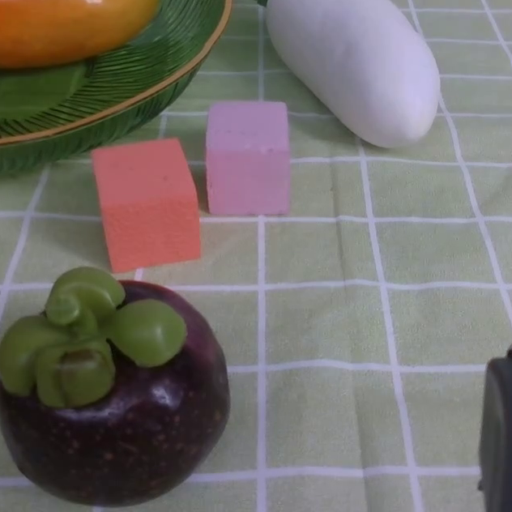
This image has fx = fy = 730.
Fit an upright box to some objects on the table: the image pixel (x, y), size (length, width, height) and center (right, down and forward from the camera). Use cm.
1. red block: [147, 193]; [3.5, 3.3, 3.5]; [-4.2, -1.8, 29.1] cm

